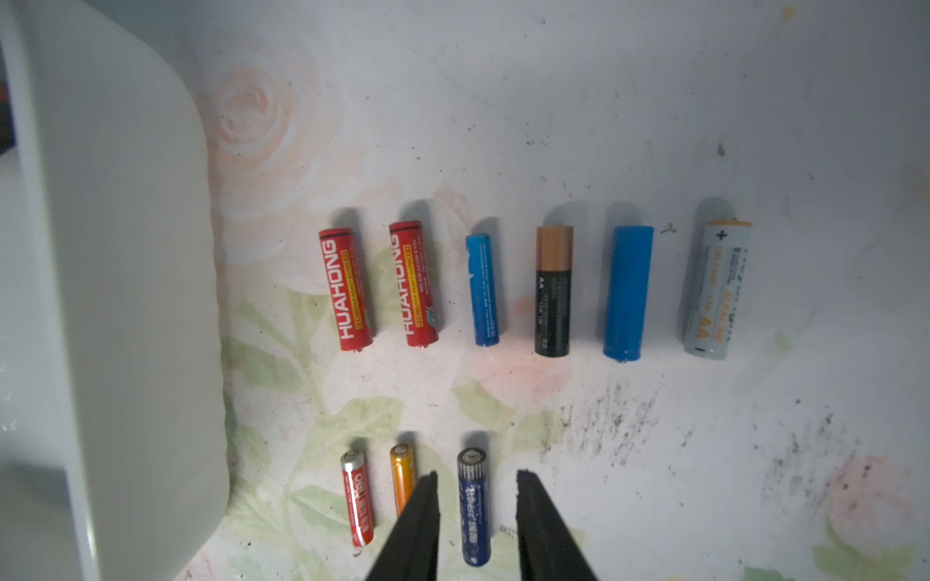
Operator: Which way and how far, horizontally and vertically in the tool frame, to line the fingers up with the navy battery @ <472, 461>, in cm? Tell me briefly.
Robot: Move 0.2 cm to the right and 3.8 cm down.
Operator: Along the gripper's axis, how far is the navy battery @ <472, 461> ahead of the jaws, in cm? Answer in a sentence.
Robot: The forward offset of the navy battery @ <472, 461> from the gripper's fingertips along the tool axis is 3.8 cm.
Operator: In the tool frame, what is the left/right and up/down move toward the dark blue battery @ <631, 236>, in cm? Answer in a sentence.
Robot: Move the gripper 6.1 cm to the right and 5.2 cm up.
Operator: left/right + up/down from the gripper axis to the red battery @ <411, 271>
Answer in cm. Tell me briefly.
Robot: You'd move 2.3 cm to the left and 3.8 cm up.
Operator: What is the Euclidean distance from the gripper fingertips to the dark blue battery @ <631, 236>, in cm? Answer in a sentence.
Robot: The straight-line distance between the gripper tips and the dark blue battery @ <631, 236> is 9.8 cm.
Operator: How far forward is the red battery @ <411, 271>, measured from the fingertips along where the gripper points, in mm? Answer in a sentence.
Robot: Along the gripper's pointing direction, the red battery @ <411, 271> lies ahead of the fingertips by 58 mm.
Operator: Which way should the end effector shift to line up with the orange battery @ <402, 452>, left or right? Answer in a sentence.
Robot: Relative to the end effector, the orange battery @ <402, 452> falls on the left.
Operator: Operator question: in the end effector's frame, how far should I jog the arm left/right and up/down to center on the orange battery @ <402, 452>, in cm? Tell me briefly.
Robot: It's 3.0 cm to the left and 3.8 cm down.
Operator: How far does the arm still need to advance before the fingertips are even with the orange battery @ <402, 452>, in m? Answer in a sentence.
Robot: Counting only the direction the gripper points, the orange battery @ <402, 452> is ahead of the jaw tips by 0.041 m.
